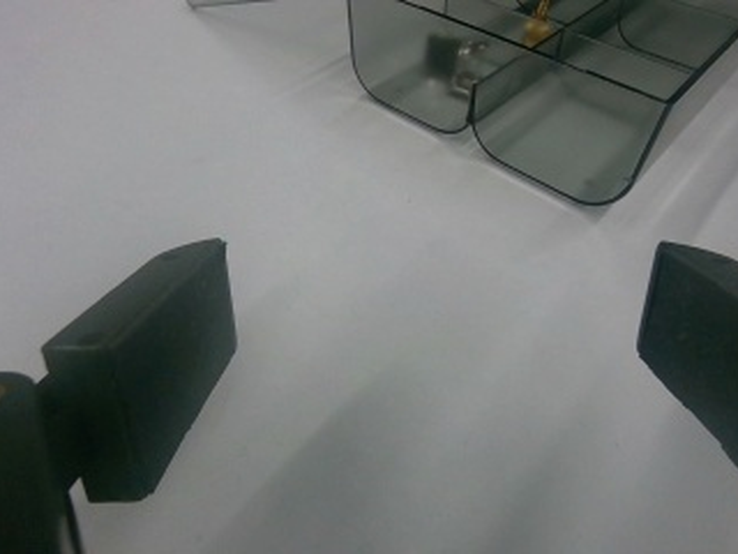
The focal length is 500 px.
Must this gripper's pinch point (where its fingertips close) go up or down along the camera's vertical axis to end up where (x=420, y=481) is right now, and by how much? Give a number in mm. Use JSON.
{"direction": "down", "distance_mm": 44}

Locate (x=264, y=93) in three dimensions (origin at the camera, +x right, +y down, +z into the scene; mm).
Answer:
(-45, -79, 219)

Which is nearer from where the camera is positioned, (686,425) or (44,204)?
(686,425)

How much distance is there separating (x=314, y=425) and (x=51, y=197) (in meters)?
0.127

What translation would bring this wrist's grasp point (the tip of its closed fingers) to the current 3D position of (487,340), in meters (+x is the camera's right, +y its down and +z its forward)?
(0.015, 0.015, 0.024)

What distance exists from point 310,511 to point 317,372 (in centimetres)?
3.4

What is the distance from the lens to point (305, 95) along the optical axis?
21.6 cm

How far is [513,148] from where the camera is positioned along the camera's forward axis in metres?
0.176

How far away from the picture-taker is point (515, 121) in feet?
0.549

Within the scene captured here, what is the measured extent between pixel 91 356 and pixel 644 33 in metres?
0.286

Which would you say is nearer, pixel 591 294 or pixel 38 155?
pixel 591 294

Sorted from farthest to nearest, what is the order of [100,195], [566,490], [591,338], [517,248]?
[100,195] > [517,248] > [591,338] > [566,490]

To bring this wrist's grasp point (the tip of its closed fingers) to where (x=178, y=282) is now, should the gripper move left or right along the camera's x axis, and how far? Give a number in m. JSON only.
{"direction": "left", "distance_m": 0.047}

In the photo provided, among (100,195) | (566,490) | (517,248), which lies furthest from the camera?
(100,195)

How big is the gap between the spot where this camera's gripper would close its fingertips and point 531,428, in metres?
0.041

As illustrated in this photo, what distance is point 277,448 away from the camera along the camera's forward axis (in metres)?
0.118

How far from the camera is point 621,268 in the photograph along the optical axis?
14.9cm

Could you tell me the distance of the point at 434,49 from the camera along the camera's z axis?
17.1 centimetres

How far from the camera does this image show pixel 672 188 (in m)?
0.172

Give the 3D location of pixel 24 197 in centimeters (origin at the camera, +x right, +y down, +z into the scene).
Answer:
(-11.7, -2.7, 17.8)

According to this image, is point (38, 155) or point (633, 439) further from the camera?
point (38, 155)

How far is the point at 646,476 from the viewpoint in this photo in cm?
10.9

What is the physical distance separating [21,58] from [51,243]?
13.3 centimetres

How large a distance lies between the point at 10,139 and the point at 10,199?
0.038m

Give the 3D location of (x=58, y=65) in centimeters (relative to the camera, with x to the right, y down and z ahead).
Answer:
(-14.1, -9.6, 23.6)

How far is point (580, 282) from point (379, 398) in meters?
0.070

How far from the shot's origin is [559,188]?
0.561 feet
